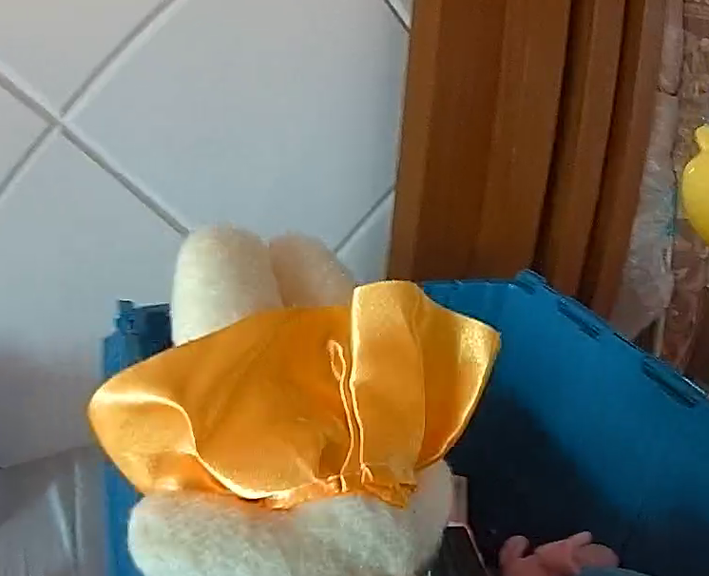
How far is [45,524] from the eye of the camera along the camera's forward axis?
0.583 meters

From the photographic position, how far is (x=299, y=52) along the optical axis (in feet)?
2.372

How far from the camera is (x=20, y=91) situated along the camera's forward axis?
0.550 m

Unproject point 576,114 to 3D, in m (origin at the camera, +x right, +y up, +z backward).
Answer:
(0.337, 0.276, -0.829)

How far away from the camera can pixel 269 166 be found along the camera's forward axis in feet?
2.489

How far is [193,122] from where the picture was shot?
0.681 meters

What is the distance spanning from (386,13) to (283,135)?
23.3 centimetres

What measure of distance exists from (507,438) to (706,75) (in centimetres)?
91.1

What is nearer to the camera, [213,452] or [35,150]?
[213,452]

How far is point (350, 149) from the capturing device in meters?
0.817

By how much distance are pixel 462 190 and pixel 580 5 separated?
1.177 feet

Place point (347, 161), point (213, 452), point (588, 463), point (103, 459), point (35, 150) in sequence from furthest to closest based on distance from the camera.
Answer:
point (347, 161), point (103, 459), point (35, 150), point (588, 463), point (213, 452)

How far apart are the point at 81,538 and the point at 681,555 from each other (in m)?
0.611

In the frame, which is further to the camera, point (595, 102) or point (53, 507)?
point (595, 102)

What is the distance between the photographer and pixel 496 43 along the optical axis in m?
0.740

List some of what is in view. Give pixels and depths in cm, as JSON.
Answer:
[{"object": "blue plastic crate", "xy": [636, 451], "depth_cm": 43.2}]

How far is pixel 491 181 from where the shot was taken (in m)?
0.820

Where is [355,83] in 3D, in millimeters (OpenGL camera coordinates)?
(4, 287, -783)
